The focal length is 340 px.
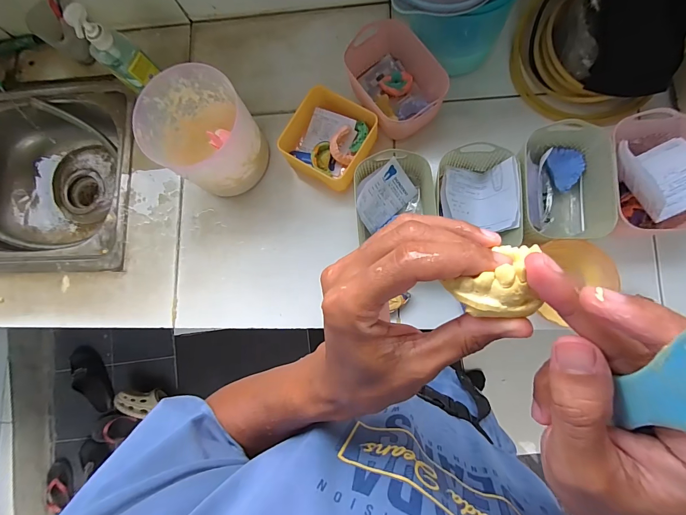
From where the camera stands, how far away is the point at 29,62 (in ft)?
2.423

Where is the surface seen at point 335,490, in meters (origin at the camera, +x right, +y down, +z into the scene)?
(-0.004, 0.140, 0.205)

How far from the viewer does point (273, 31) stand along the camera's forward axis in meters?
0.683

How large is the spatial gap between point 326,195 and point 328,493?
1.590 feet

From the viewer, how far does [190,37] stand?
2.276 feet

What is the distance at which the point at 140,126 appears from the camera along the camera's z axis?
52.0 cm

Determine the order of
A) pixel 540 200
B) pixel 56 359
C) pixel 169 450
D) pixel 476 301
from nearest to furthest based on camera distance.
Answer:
pixel 476 301
pixel 169 450
pixel 540 200
pixel 56 359

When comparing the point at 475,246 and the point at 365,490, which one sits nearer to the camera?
the point at 475,246

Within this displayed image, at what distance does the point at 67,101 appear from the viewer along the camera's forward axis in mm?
734

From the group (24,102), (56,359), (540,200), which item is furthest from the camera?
(56,359)

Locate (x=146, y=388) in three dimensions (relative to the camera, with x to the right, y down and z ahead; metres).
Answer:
(-0.816, 0.543, 1.413)

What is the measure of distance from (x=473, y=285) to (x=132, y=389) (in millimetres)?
1662

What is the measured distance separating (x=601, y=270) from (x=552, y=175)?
16.5 cm

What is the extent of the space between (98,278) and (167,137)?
30.6 centimetres

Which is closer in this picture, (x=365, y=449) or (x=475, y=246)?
(x=475, y=246)

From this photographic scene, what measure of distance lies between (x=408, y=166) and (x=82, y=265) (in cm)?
64.3

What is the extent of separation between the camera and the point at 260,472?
0.728 feet

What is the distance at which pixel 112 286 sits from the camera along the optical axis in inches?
25.50

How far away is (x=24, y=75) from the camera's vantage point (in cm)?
74.2

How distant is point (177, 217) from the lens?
0.645 metres

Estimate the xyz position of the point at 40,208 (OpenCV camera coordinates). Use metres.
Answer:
(-0.734, -0.119, 0.827)

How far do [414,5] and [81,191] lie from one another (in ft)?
2.811

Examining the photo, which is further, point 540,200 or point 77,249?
point 77,249
